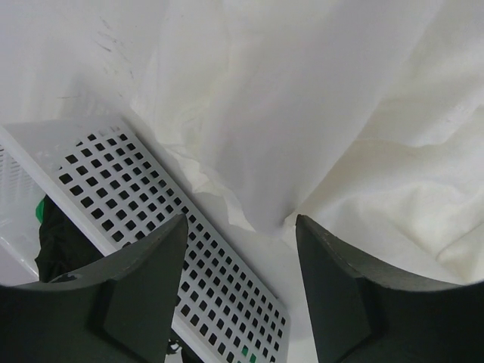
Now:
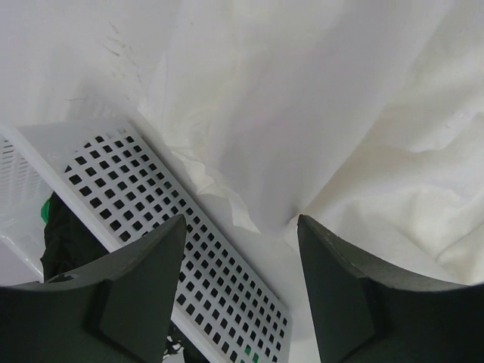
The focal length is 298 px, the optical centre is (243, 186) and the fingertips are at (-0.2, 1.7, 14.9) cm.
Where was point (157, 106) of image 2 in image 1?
[149, 102]
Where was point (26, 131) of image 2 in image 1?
[14, 130]
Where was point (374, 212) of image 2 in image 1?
[373, 210]
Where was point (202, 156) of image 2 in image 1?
[196, 153]
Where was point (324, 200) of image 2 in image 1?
[321, 197]
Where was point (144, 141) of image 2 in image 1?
[138, 139]
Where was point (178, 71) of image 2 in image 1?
[167, 65]
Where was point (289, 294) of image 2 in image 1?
[287, 293]
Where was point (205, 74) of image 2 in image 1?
[195, 68]
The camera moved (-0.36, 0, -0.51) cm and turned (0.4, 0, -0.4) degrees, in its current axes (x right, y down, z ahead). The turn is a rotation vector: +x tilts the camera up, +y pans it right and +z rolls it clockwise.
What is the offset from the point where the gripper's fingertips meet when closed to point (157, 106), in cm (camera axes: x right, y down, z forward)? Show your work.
Match in image 1: (149, 102)
Lens distortion: small
Corrected for the turn = (149, 102) rotated by (-0.4, 0, 0.4) degrees = (150, 104)
Shift in x = 150 - 157 = -7 px, too small to triangulate
Depth ~ 22.2 cm
Right of the camera = (x - centre x) * depth / focal length = (157 - 243) * 22.2 / 298 = -6.4 cm
Down from the camera = (y - centre y) * depth / focal length = (106 - 186) * 22.2 / 298 = -6.0 cm
From the fingertips = (right, down, depth) - fingertips = (-6.4, -6.0, 22.2) - (-0.2, 1.7, 14.9) = (-6.2, -7.7, 7.3) cm
Between the fingers? no
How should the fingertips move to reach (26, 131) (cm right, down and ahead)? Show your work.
Match in image 1: (14, 130)
Lens distortion: small, but the point shifts too little to triangulate reliably
Depth ~ 19.8 cm
Right of the camera ~ -14.6 cm
Down from the camera ~ -3.7 cm
From the fingertips = (right, down, depth) - fingertips = (-14.6, -3.7, 19.8) - (-0.2, 1.7, 14.9) = (-14.4, -5.4, 4.9) cm
Between the fingers? no
